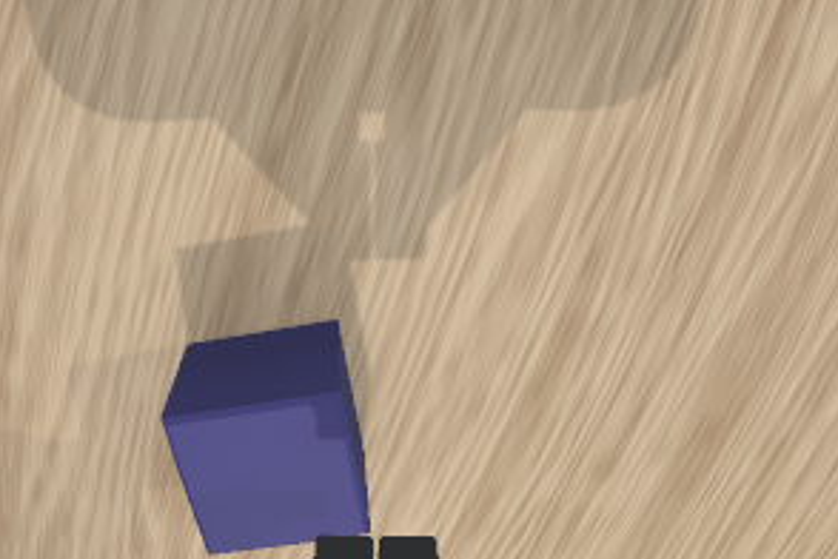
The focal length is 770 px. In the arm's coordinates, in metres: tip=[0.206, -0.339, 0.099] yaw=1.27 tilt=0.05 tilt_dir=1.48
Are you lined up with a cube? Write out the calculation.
Cube: at (269, 440)
Where the gripper would land: (361, 394)
Offset right in the picture ≈ -0.020 m
Offset up in the picture ≈ 0.011 m (measured in the arm's xy plane; from this camera angle, the point appears below the landing spot)
Picture right, in the arm's axes = (cos(yaw), sin(yaw)) = (cos(1.27), sin(1.27)) = (0.296, 0.955)
Picture up, in the arm's axes = (-sin(yaw), cos(yaw)) = (-0.955, 0.296)
Move = offset right × picture right + offset up × picture up = -0.020 × (0.296, 0.955) + 0.011 × (-0.955, 0.296) = (-0.016, -0.016) m
Goal = tip + move = (0.206, -0.339) + (-0.016, -0.016) = (0.190, -0.355) m
Distance to move = √((-0.016)² + (-0.016)²) = 0.023 m
Lined up (within 0.02 m)? 0.023 ≥ 0.02, so no
